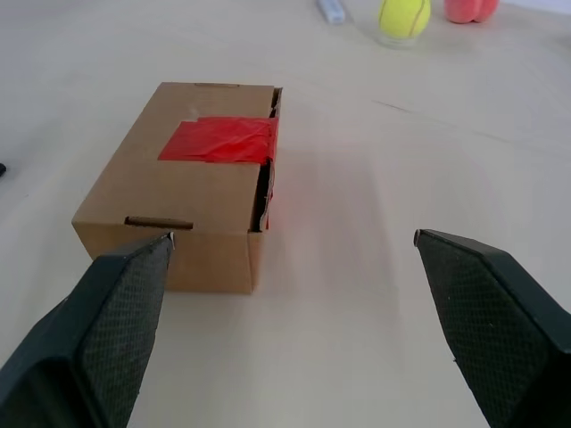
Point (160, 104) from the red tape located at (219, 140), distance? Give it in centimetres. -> 6.7 cm.
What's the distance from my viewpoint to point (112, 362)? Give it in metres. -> 0.064 m.
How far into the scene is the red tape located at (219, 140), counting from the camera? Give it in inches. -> 8.2 in.
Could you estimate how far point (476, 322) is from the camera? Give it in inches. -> 2.8 in.
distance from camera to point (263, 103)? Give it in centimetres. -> 24.3 cm.
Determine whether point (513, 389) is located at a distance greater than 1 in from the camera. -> Yes.
